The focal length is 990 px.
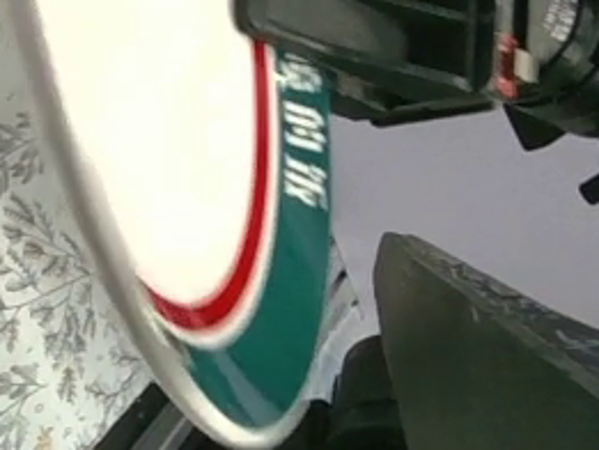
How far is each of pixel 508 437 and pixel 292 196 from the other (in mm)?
172

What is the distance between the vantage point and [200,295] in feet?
0.684

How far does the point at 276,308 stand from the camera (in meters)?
0.246

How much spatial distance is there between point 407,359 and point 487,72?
0.186 metres

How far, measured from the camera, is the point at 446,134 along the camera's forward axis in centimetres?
82.7

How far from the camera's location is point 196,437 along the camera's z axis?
576 millimetres

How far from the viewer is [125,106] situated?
0.201 m

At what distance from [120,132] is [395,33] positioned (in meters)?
0.142

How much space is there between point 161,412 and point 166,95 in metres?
0.368

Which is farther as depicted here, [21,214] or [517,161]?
[517,161]

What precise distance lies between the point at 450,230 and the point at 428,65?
546 mm

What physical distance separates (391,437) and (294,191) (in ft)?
0.927

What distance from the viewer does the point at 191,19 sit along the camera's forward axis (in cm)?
24.5

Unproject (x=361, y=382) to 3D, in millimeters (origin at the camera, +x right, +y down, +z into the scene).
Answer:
(29, 82, 549)

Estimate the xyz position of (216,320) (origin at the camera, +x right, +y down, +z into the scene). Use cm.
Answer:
(-1.8, 2.0, 21.1)

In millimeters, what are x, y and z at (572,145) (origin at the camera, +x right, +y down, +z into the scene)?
(203, -63, 807)

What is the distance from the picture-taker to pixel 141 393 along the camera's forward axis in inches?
21.49

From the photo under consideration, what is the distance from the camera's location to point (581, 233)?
0.828 meters

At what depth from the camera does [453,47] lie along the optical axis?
12.40 inches
